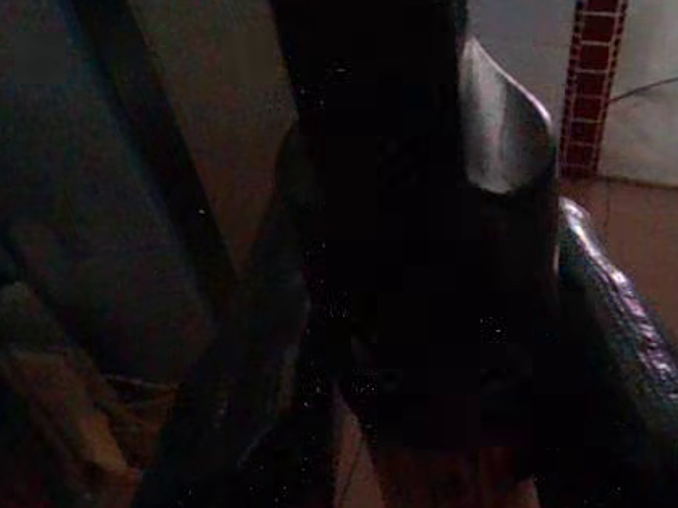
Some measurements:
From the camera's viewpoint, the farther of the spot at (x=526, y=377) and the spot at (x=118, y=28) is the spot at (x=118, y=28).
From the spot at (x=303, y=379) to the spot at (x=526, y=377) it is 2 centimetres.
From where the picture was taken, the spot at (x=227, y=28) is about 55 centimetres away.
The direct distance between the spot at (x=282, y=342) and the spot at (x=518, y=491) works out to 4 centimetres.
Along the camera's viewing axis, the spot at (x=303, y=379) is 6 centimetres out.
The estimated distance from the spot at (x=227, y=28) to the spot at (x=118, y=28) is 12 centimetres.
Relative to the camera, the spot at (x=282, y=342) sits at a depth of 7 centimetres.
